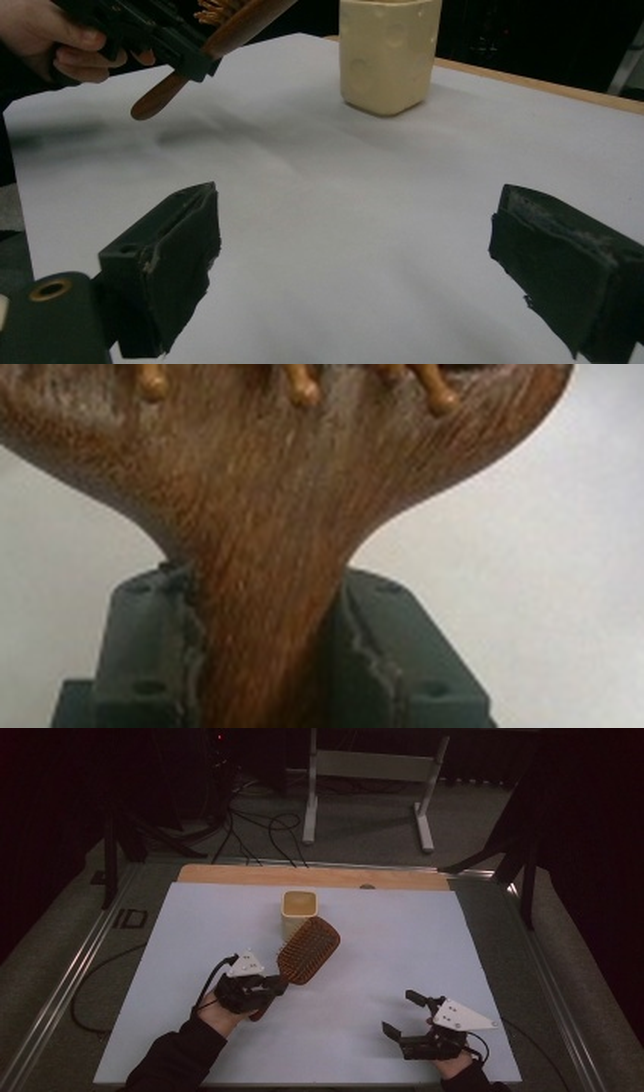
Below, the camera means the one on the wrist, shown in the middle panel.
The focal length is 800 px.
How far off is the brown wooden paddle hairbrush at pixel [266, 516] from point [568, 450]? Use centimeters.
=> roughly 20.5 cm
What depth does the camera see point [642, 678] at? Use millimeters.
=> Point [642, 678] sits about 225 mm away.
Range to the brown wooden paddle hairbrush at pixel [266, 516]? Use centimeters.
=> Estimated at 9.1 cm.
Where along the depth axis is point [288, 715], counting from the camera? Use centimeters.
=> Close to 9.0 cm.
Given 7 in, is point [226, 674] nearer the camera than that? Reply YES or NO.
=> YES
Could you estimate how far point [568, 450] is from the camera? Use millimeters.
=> Estimated at 276 mm.
